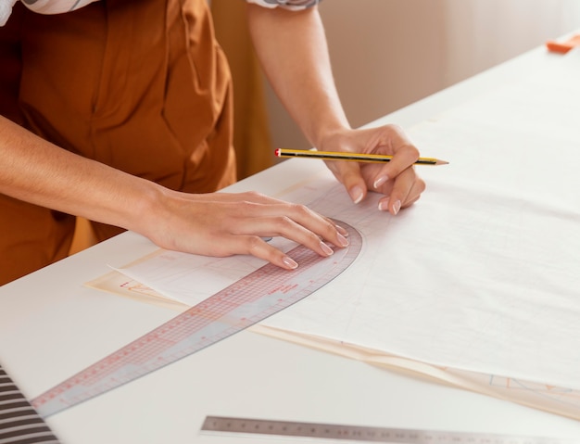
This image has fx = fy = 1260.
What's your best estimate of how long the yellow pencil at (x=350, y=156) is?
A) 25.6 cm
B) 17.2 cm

B

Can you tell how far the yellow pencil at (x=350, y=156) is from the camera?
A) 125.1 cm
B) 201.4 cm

A

